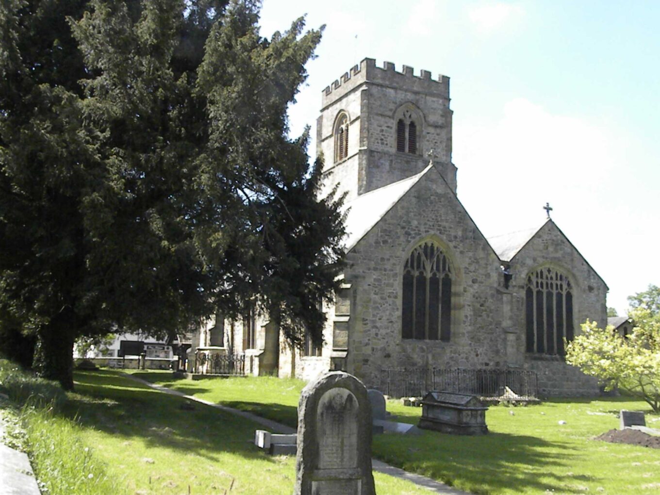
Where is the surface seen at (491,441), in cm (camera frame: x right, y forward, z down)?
(348, 1438, 418)

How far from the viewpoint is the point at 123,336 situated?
174ft

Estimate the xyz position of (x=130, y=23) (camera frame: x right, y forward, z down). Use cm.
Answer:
(-453, 1517, -509)

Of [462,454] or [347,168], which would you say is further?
[347,168]

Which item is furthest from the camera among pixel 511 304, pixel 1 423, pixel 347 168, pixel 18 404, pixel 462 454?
pixel 347 168

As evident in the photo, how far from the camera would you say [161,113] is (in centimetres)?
1552

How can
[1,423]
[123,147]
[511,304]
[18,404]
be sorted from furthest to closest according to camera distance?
[511,304] > [123,147] > [18,404] > [1,423]

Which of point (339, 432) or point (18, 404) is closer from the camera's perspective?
point (339, 432)

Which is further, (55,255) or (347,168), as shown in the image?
(347,168)

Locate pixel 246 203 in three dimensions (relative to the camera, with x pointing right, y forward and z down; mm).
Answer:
(-1925, 15344, -1021)

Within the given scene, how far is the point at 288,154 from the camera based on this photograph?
585 inches

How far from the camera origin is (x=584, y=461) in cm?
1198

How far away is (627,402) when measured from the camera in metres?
27.6

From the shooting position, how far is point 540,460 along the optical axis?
472 inches

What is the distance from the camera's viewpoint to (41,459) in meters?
6.51

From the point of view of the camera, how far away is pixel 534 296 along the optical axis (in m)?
29.8

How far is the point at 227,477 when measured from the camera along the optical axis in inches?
366

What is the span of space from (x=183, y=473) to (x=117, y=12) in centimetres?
1065

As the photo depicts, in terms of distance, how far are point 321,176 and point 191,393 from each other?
10671 mm

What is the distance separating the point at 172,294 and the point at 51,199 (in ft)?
11.0

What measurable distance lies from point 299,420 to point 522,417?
13.9 meters

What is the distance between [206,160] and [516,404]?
15.7m

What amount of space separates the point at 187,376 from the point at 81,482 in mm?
25867
